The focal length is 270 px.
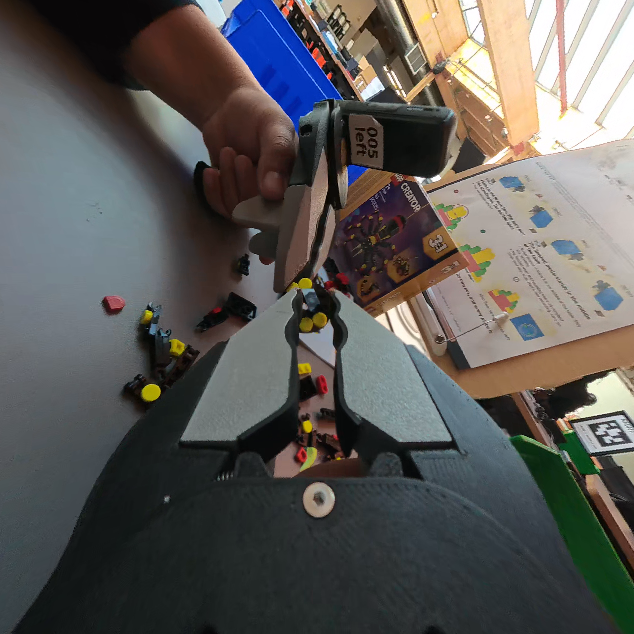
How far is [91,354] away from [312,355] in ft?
0.52

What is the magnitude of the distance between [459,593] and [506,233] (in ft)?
1.47

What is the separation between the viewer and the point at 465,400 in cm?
7.5

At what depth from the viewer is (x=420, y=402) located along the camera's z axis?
2.91 inches

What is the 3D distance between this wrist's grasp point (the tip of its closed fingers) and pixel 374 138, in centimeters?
15.0

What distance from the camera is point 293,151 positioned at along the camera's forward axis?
0.17 metres

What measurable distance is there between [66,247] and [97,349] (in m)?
0.06

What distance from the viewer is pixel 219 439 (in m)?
0.06

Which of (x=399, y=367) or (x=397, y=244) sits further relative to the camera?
(x=397, y=244)

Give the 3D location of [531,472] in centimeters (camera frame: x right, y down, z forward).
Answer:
(34.3, 24.8, 42.5)

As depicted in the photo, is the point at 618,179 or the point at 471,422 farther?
the point at 618,179

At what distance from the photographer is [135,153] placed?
0.20 m

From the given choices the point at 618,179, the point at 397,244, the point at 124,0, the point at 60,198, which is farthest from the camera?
the point at 618,179

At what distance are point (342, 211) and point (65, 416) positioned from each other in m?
0.39

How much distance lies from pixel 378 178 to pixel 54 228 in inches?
14.07

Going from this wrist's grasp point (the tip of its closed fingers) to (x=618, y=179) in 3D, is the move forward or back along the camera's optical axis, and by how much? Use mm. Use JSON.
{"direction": "forward", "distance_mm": 247}

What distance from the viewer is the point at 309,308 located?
0.14 m

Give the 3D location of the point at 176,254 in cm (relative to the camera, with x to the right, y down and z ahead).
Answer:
(-9.7, -4.3, 18.3)

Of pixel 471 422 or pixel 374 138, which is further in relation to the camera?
pixel 374 138

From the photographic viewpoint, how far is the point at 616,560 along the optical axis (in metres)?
0.34

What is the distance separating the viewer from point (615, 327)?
30.1 cm

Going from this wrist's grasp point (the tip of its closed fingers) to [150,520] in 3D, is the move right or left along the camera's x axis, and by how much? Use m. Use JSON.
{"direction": "left", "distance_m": 0.029}

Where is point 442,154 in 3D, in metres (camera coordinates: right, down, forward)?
(0.094, -0.122, 0.199)

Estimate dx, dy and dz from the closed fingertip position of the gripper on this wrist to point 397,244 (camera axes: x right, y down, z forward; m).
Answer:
(0.100, -0.076, 0.179)

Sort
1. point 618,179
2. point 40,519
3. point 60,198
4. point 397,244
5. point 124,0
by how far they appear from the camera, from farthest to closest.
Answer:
point 618,179, point 397,244, point 124,0, point 60,198, point 40,519

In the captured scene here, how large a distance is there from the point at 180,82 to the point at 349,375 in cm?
25.8

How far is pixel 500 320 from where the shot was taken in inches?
13.12
